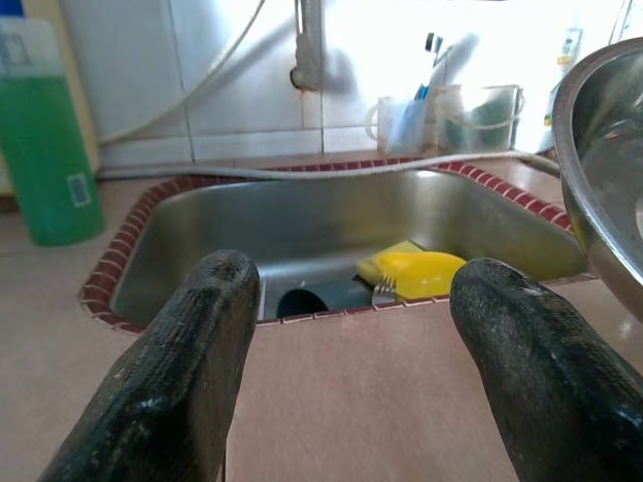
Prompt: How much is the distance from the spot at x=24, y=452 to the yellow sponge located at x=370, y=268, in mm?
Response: About 431 millimetres.

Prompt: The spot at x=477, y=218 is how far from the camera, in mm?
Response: About 518 millimetres.

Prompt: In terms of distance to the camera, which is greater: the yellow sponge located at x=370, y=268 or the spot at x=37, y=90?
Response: The yellow sponge located at x=370, y=268.

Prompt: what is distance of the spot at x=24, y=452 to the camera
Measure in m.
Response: About 0.175 metres.

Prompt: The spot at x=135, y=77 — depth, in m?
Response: About 0.537 metres.

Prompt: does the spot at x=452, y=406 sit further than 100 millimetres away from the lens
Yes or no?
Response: Yes.

